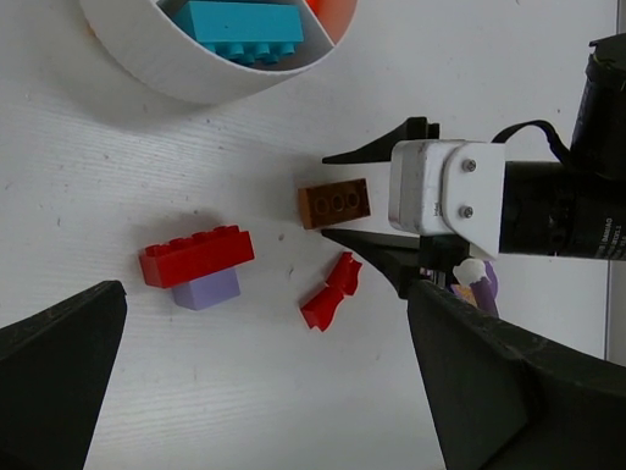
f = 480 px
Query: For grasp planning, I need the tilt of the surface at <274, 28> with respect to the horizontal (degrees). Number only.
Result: 2
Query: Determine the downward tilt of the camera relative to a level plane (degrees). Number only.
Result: 52
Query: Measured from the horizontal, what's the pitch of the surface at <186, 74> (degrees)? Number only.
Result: 90
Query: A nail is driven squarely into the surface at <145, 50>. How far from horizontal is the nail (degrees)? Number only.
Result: 1
